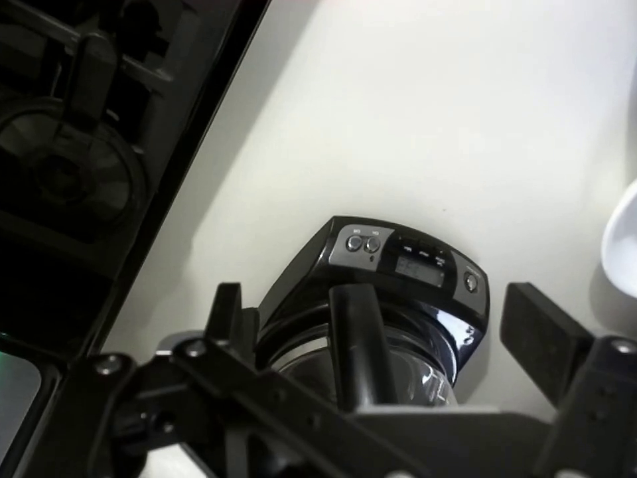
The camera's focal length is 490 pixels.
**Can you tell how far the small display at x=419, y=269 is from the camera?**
35.5 cm.

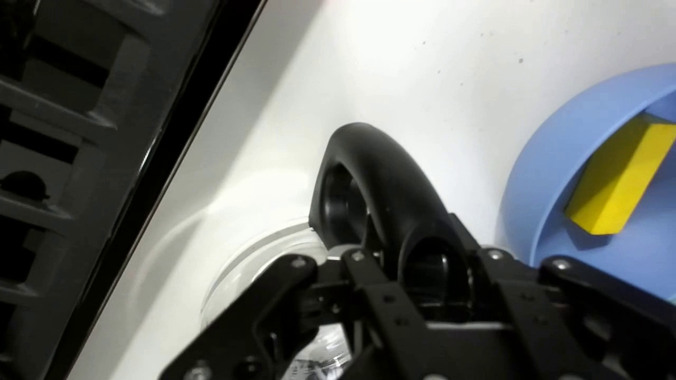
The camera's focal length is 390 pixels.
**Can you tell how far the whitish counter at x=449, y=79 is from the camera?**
21.9 cm.

